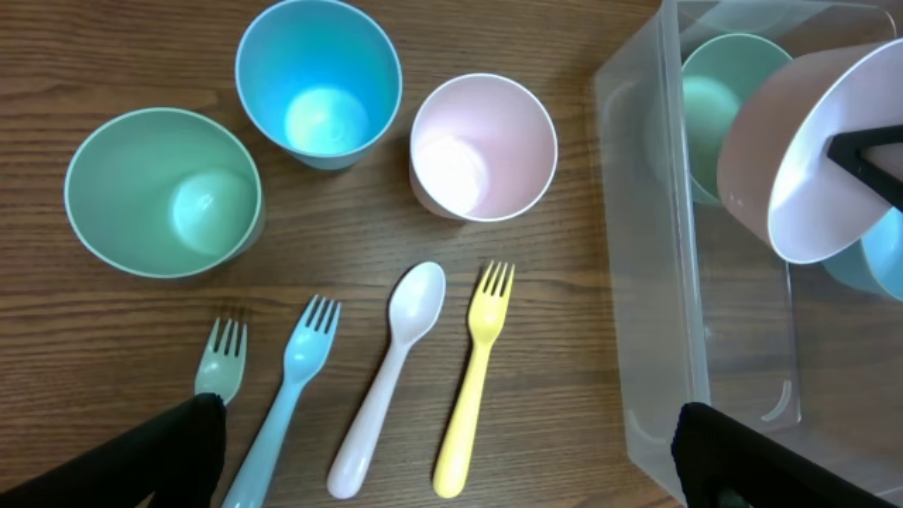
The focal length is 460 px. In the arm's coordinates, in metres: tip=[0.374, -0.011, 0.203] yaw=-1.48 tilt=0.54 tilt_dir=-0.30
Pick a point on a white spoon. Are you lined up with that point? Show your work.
White spoon: at (418, 297)
Where the gripper would land: (380, 318)
Gap right in the image ≈ 0.022 m
Gap up in the image ≈ 0.015 m
Image right, in the arm's axes = (cos(yaw), sin(yaw)) = (cos(-1.48), sin(-1.48)) = (0.091, -0.996)
Image up, in the arm's axes = (-sin(yaw), cos(yaw)) = (0.996, 0.091)
Move = gap right · image right + gap up · image up = 0.022 · (0.091, -0.996) + 0.015 · (0.996, 0.091) = (0.017, -0.021) m
Goal = tip + move = (0.374, -0.011) + (0.017, -0.021) = (0.391, -0.032) m
Distance to move = √(0.017² + (-0.021)²) = 0.027 m
Lined up (within 0.02 m)? 0.027 ≥ 0.02, so no
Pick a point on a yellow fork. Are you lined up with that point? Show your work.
Yellow fork: at (494, 289)
Where the gripper would land: (380, 318)
Gap right in the image ≈ 0.077 m
Gap up in the image ≈ 0.019 m
Image right, in the arm's axes = (cos(yaw), sin(yaw)) = (cos(-1.48), sin(-1.48)) = (0.091, -0.996)
Image up, in the arm's axes = (-sin(yaw), cos(yaw)) = (0.996, 0.091)
Move = gap right · image right + gap up · image up = 0.077 · (0.091, -0.996) + 0.019 · (0.996, 0.091) = (0.026, -0.075) m
Goal = tip + move = (0.374, -0.011) + (0.026, -0.075) = (0.400, -0.086) m
Distance to move = √(0.026² + (-0.075)²) = 0.079 m
Lined up (within 0.02 m)? 0.079 ≥ 0.02, so no
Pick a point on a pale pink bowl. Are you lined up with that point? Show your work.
Pale pink bowl: at (484, 141)
Where the gripper would land: (380, 318)
Gap right in the image ≈ 0.063 m
Gap up in the image ≈ 0.115 m
Image right, in the arm's axes = (cos(yaw), sin(yaw)) = (cos(-1.48), sin(-1.48)) = (0.091, -0.996)
Image up, in the arm's axes = (-sin(yaw), cos(yaw)) = (0.996, 0.091)
Move = gap right · image right + gap up · image up = 0.063 · (0.091, -0.996) + 0.115 · (0.996, 0.091) = (0.120, -0.052) m
Goal = tip + move = (0.374, -0.011) + (0.120, -0.052) = (0.494, -0.063) m
Distance to move = √(0.120² + (-0.052)²) = 0.131 m
Lined up (within 0.02 m)? 0.131 ≥ 0.02, so no
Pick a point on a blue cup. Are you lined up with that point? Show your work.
Blue cup: at (318, 65)
Where the gripper would land: (380, 318)
Gap right in the image ≈ -0.041 m
Gap up in the image ≈ 0.151 m
Image right, in the arm's axes = (cos(yaw), sin(yaw)) = (cos(-1.48), sin(-1.48)) = (0.091, -0.996)
Image up, in the arm's axes = (-sin(yaw), cos(yaw)) = (0.996, 0.091)
Move = gap right · image right + gap up · image up = -0.041 · (0.091, -0.996) + 0.151 · (0.996, 0.091) = (0.147, 0.055) m
Goal = tip + move = (0.374, -0.011) + (0.147, 0.055) = (0.521, 0.044) m
Distance to move = √(0.147² + 0.055²) = 0.157 m
Lined up (within 0.02 m)? 0.157 ≥ 0.02, so no
